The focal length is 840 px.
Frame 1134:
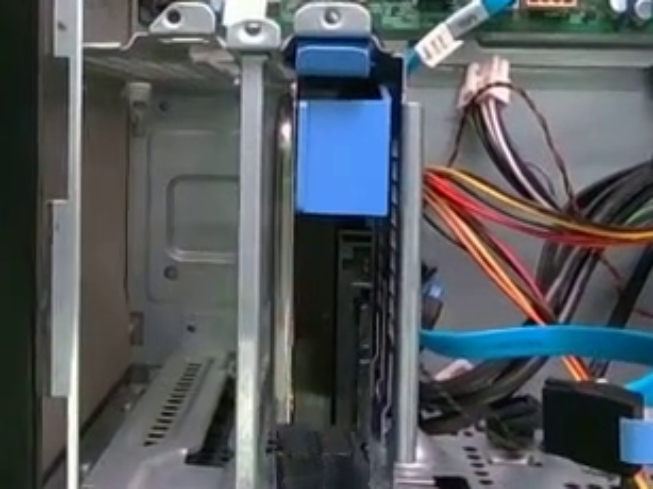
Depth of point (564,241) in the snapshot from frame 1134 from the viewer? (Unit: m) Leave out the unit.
0.283
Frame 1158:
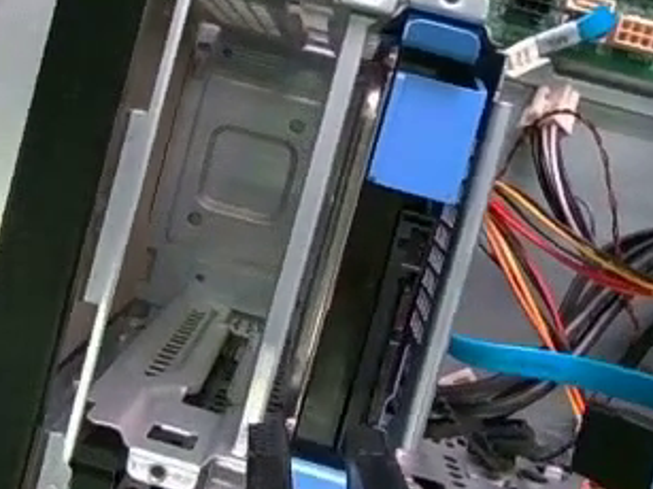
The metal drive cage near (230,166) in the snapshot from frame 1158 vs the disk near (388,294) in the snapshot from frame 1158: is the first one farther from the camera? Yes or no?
yes
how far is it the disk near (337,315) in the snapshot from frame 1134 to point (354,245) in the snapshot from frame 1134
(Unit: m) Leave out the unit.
0.017
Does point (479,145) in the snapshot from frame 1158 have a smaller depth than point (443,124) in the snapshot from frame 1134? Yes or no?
yes
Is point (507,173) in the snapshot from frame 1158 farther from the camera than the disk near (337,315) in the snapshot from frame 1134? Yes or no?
yes
